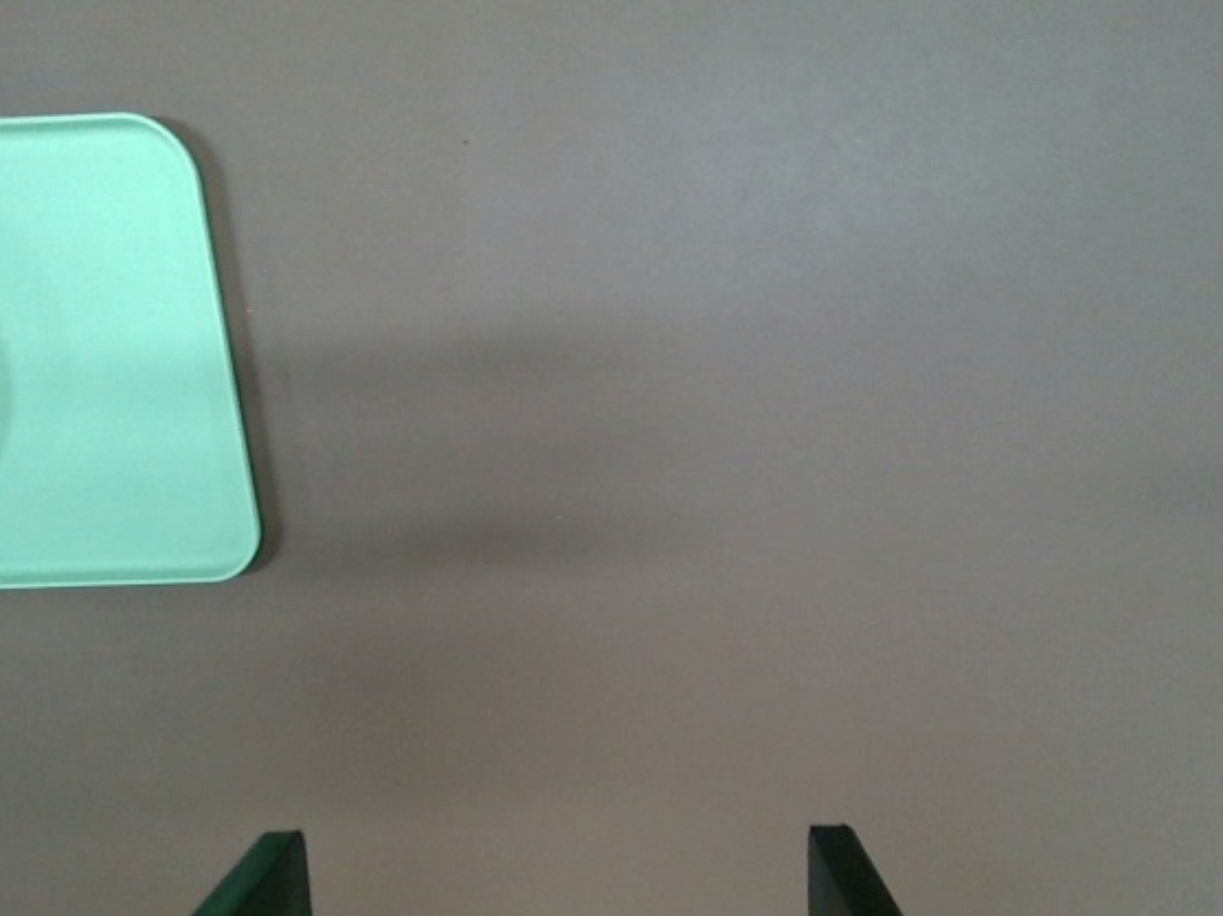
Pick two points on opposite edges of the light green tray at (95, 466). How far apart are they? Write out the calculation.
Physical size ≈ 27.2 cm
Edge pixels: (69, 118), (84, 583)
Size in the image = √((84 − 69)² + (583 − 118)²) = 465 px
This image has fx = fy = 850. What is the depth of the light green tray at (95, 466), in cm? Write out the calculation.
Distance from the camera = focal length × physical size ÷ size in the image = 850 × 27.2 ÷ 465 = 49.7 cm
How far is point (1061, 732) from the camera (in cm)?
55.4
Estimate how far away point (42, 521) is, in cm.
52.4
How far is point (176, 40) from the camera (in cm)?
44.1
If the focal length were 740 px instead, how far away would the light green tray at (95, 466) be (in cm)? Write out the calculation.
Distance from the camera = focal length × physical size ÷ size in the image = 740 × 27.2 ÷ 465 = 43.3 cm
